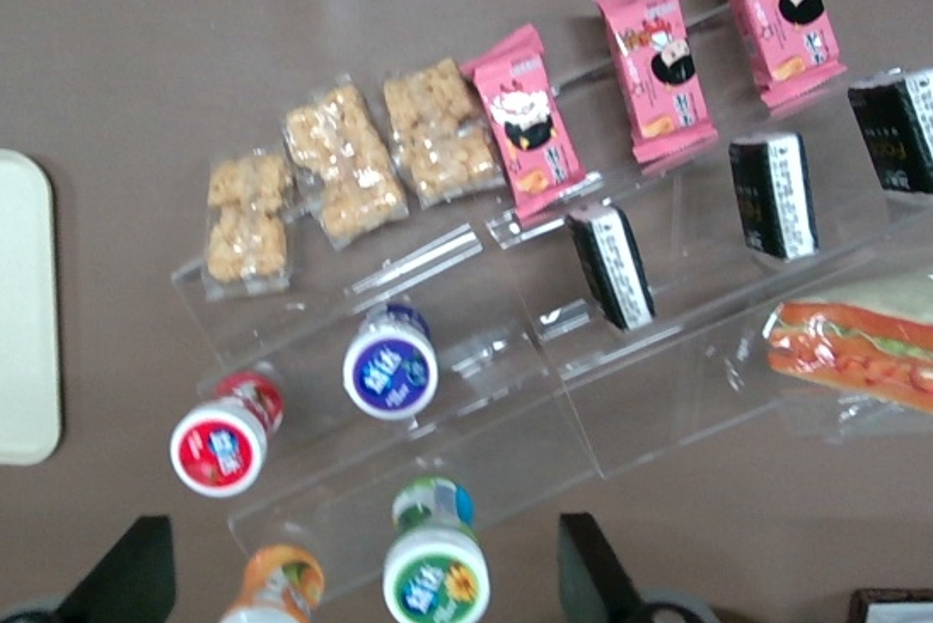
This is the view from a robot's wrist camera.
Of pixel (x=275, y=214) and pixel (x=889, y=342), pixel (x=275, y=214) is lower.
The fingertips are 39.5cm off the table.
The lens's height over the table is 53.8cm.
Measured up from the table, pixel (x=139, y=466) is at 0.0cm.
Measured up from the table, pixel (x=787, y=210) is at 13.8cm.
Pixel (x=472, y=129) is 4.0cm above the table.
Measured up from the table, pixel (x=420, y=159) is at 4.4cm.
